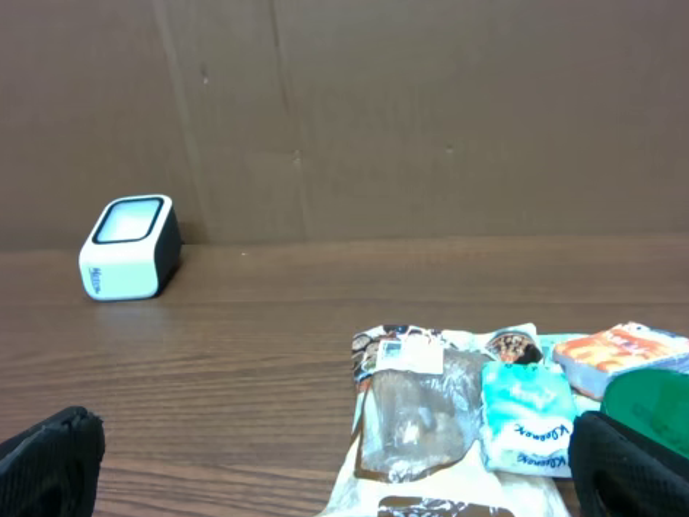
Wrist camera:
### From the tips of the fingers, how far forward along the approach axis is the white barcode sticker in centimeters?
21.8

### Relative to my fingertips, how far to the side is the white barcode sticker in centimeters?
4.8 right

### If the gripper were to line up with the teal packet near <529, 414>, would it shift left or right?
right

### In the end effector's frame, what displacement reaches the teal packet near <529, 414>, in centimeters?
10.3 right, then 11.8 down, then 13.4 forward

